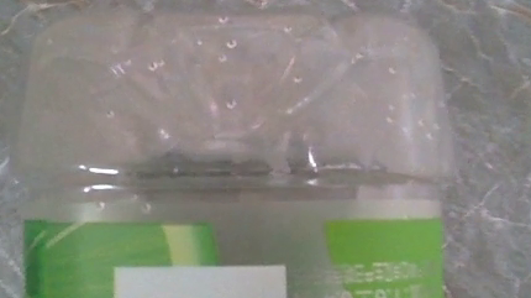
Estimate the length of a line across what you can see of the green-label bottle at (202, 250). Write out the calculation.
Physical span ≈ 5.4 cm
Edges: (25, 250), (441, 250)
Apparent span = 441 - 25 = 416 px
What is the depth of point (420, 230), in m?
0.06
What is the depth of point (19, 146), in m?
0.10
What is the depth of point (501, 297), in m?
0.11
